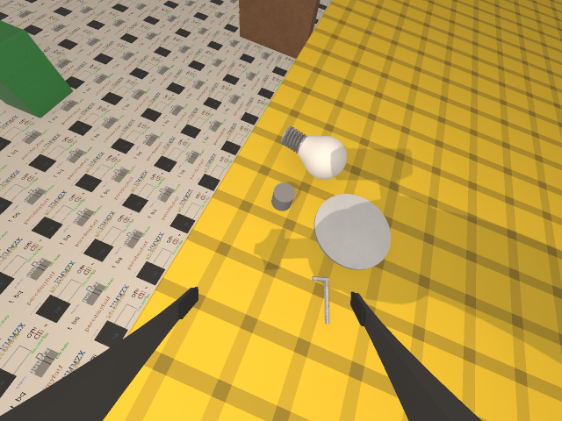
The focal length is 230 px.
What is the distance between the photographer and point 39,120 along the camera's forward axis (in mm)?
1135

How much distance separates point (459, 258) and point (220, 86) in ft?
4.920

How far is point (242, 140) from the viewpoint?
1.254 metres

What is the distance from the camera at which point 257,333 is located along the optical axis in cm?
22.0

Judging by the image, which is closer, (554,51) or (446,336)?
(446,336)

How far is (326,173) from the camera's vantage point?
0.877 ft

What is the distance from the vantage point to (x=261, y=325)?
0.223m

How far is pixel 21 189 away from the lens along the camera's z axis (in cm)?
99.2

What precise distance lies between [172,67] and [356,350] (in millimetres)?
1719

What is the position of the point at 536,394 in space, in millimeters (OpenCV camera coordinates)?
(258, 186, 231)

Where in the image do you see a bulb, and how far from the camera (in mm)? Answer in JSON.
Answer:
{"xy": [317, 153], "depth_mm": 260}

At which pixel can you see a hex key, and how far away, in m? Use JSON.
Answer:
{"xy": [326, 296], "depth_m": 0.238}

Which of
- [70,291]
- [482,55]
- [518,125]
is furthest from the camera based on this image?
[70,291]

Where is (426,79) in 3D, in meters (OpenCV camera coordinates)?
(0.267, -0.241, 0.420)

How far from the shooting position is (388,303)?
24.8 cm

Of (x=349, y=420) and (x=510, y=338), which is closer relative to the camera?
(x=349, y=420)

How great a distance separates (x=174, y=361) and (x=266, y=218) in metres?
0.160

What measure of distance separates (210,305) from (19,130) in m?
1.551

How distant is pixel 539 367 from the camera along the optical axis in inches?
9.54

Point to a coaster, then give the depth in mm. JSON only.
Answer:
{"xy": [352, 231], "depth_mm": 272}

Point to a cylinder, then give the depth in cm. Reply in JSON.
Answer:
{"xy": [283, 196], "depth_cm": 25.5}
